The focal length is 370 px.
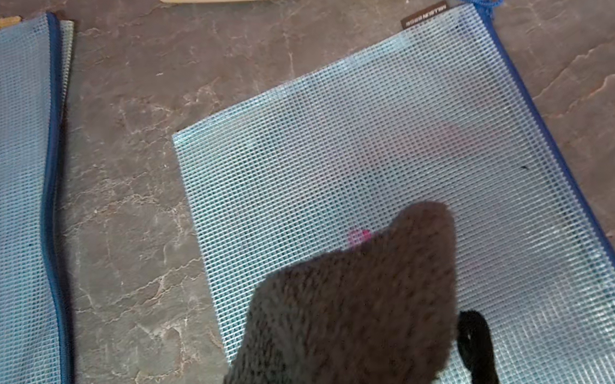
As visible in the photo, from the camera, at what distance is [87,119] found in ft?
1.064

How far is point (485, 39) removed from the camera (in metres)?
0.237

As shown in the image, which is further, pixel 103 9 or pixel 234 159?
pixel 103 9

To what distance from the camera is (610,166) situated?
19.9 centimetres

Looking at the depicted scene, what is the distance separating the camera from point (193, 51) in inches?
12.17

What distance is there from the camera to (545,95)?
0.720ft

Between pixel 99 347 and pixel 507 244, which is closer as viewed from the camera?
pixel 507 244

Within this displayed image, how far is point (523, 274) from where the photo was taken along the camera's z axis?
202 mm

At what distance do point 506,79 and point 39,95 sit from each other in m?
0.365

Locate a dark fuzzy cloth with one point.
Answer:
[345, 349]

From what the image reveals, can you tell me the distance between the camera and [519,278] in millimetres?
202

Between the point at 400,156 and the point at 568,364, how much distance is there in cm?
15.0

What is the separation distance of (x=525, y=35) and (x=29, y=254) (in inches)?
15.25

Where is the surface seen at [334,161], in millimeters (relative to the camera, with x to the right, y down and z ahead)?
(21, -20, 254)

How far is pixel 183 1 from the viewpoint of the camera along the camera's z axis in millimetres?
313

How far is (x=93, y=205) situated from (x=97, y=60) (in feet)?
0.380

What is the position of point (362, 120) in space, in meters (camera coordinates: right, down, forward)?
(0.041, -0.047, 0.255)
